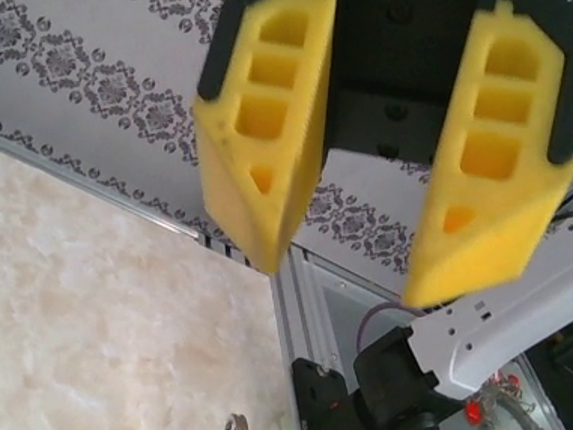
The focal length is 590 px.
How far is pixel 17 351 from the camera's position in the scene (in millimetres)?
423

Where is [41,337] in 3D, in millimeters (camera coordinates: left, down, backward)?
(193, 96, -446)

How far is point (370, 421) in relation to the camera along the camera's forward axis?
523mm

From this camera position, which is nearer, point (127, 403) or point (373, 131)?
point (373, 131)

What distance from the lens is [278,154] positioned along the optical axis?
125 mm

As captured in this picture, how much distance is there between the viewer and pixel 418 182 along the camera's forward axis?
78.3 centimetres

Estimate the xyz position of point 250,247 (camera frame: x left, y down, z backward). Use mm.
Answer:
(8, 7, -129)

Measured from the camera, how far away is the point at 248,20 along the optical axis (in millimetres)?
140

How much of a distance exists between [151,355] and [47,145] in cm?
30.8

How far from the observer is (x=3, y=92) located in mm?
630

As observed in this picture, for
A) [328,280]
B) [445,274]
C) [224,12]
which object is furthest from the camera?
[328,280]

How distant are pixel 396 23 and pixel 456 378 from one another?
377mm

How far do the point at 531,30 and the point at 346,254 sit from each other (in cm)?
71.6

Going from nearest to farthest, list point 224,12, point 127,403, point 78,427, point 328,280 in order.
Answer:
point 224,12, point 78,427, point 127,403, point 328,280

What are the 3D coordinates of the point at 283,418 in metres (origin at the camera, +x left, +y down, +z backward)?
(0.003, 0.196, -0.557)

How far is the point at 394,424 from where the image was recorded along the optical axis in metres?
0.491

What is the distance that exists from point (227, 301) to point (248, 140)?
51.9cm

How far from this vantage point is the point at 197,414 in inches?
19.33

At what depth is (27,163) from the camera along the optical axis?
1.938ft

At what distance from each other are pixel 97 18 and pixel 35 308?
0.306 m

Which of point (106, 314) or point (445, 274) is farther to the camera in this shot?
point (106, 314)

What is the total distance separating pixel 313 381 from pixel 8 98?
0.449 meters

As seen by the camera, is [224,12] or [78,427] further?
[78,427]
